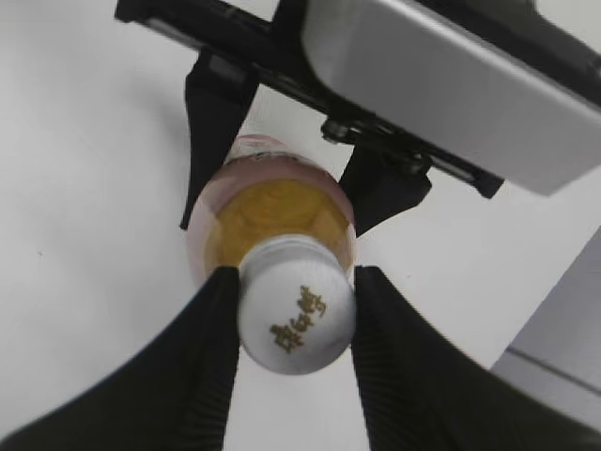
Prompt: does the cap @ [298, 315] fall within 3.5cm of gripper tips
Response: Yes

